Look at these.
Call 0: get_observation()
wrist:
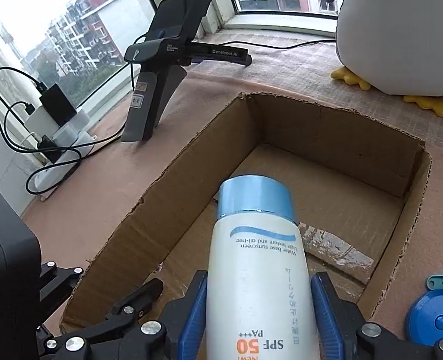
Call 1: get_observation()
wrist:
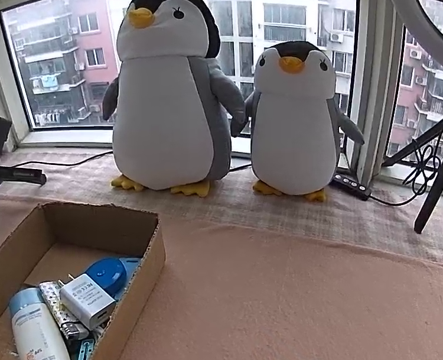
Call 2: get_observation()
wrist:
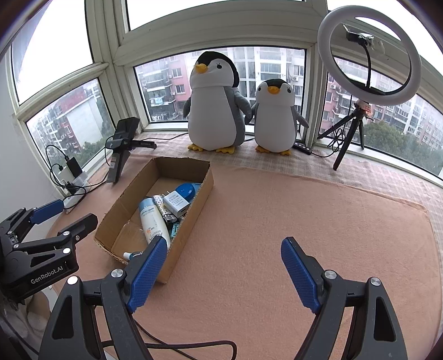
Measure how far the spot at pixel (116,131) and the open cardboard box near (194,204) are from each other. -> 0.416 m.
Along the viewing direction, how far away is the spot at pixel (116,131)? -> 0.495 m.
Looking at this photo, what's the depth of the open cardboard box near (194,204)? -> 0.312 m.
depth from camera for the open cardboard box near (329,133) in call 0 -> 0.202 m.
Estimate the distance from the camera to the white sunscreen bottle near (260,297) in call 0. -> 0.091 m.
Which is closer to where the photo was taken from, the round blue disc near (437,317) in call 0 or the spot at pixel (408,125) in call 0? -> The round blue disc near (437,317) in call 0.
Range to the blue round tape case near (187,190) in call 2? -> 0.376 m.
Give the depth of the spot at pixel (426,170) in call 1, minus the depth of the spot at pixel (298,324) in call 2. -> 0.302 m.
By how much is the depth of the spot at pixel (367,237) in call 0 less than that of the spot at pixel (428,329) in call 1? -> 0.146 m.
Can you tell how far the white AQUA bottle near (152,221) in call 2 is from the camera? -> 0.313 m.
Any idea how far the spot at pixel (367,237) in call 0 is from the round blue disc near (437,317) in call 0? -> 0.083 m.
